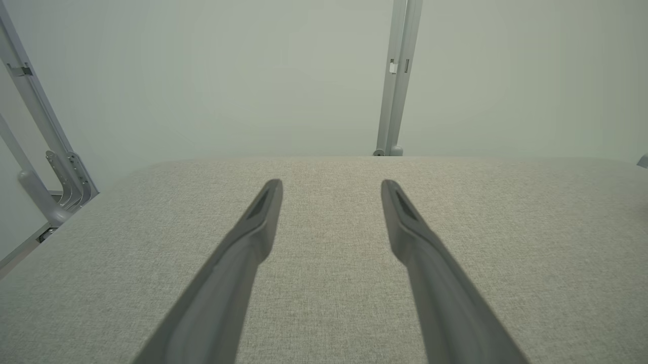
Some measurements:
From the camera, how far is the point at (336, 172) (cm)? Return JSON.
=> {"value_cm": 41.5}
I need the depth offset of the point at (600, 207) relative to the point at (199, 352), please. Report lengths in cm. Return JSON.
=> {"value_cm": 28.4}
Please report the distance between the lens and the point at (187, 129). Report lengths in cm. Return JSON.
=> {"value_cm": 74.6}
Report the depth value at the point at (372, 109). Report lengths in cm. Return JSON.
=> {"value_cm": 72.8}
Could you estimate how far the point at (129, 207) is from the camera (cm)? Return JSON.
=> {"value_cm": 34.2}
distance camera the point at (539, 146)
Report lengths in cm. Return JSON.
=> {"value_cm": 81.0}
